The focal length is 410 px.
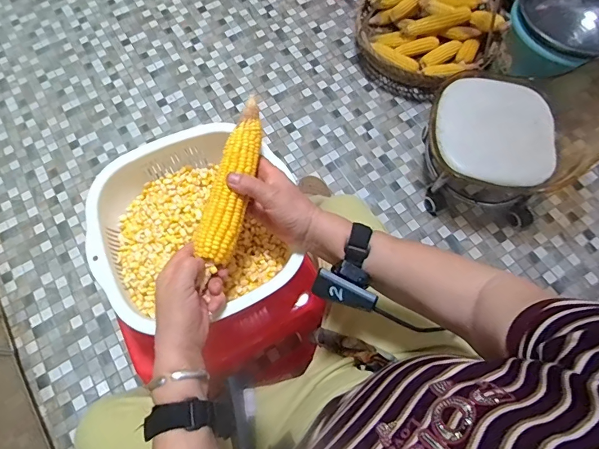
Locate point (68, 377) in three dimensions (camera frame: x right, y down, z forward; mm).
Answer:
(-564, 372, 994)

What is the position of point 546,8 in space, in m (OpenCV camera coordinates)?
(0.659, -0.581, 1.125)

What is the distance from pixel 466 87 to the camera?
1071 millimetres

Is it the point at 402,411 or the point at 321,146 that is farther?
the point at 321,146

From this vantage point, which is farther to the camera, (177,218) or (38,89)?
(38,89)

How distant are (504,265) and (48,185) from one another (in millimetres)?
1283

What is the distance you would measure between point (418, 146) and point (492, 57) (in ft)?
1.101

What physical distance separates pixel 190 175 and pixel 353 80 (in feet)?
2.959

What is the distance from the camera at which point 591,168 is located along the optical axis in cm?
122.4

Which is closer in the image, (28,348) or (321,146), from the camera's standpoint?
(28,348)

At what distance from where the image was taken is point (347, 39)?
1394 mm

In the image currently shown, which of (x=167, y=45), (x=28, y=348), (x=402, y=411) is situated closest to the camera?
(x=402, y=411)

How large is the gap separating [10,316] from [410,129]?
4.042ft

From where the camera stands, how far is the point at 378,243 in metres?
0.473

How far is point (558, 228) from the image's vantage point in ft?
3.845

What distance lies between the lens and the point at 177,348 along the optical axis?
1.345ft

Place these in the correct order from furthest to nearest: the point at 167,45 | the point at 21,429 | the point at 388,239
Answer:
the point at 167,45 > the point at 21,429 > the point at 388,239

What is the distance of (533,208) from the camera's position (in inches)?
46.86

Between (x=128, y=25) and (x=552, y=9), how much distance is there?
1294 mm

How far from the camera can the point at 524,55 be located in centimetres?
111.3

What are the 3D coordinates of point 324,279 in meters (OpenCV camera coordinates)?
(0.027, 0.060, 0.470)

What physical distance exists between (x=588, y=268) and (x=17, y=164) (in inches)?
63.46

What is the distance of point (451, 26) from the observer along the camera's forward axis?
1316mm
